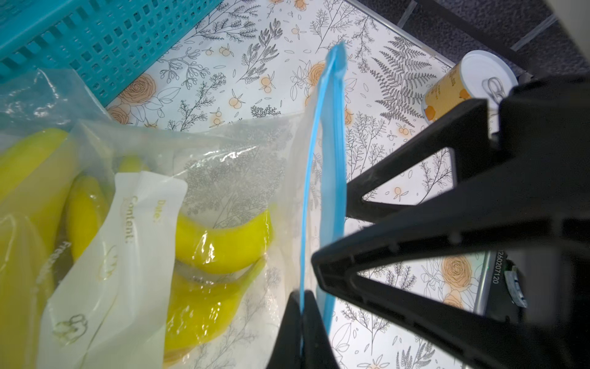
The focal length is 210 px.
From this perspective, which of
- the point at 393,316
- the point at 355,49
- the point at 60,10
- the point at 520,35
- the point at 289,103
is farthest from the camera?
the point at 520,35

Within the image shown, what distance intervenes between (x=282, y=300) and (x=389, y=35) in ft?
1.203

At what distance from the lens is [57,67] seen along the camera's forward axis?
15.3cm

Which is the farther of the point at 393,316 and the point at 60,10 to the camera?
the point at 60,10

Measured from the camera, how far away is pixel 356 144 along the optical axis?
10.04 inches

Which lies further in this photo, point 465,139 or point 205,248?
point 205,248

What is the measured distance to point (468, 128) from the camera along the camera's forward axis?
8.9 centimetres

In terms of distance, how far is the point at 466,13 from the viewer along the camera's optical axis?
322 millimetres

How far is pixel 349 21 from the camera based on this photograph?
306 millimetres

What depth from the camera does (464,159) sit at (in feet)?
0.311

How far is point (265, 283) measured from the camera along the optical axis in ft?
0.656

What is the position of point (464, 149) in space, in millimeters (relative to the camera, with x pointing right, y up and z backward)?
(75, 14, -93)

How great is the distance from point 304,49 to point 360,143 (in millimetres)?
141

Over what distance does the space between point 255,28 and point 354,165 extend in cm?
21.2

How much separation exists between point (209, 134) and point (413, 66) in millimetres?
298

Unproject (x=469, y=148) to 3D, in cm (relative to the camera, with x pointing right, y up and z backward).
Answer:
(7.7, 1.4, -9.3)

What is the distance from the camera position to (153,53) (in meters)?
0.225

